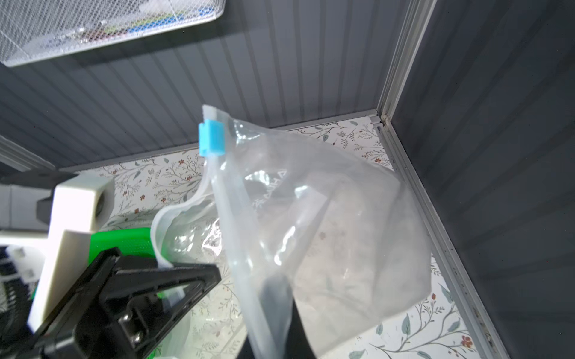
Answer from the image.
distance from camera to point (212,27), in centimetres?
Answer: 43.8
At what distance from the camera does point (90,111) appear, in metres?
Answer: 0.581
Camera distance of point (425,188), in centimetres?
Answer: 51.2
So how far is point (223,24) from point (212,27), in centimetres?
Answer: 2.4
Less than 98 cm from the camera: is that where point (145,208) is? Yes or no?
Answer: Yes.
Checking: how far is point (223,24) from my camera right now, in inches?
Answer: 17.1
